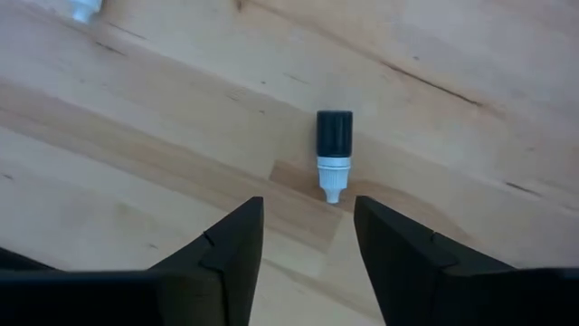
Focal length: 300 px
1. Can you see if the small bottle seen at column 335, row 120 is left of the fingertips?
No.
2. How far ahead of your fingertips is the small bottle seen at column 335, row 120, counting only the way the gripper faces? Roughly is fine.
The small bottle seen at column 335, row 120 is 5 centimeters ahead.
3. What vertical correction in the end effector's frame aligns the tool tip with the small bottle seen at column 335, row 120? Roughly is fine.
Go 2 centimeters up.
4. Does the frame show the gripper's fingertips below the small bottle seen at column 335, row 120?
Yes.
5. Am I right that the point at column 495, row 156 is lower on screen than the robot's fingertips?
No.
